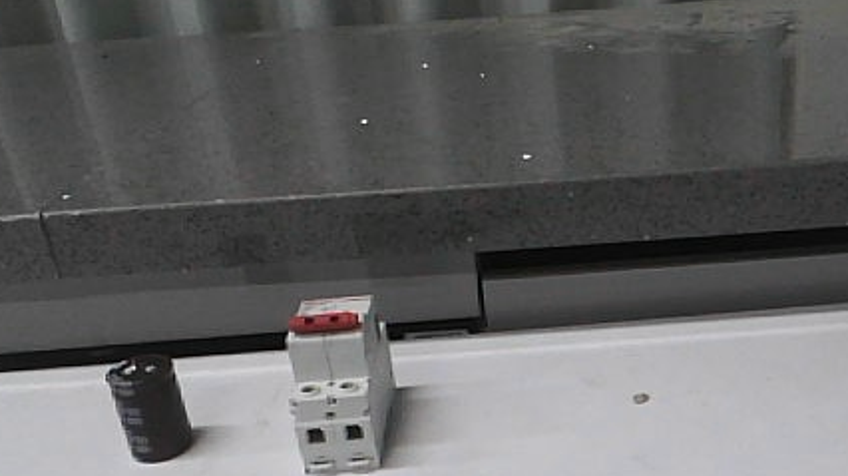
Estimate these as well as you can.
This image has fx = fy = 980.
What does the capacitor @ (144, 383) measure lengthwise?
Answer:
0.053 m.
